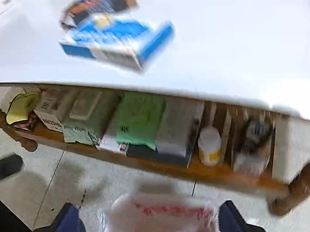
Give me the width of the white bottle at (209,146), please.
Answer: 4.8 cm
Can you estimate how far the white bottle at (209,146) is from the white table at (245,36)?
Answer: 27.1 cm
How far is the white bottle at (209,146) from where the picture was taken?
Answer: 44.8 cm
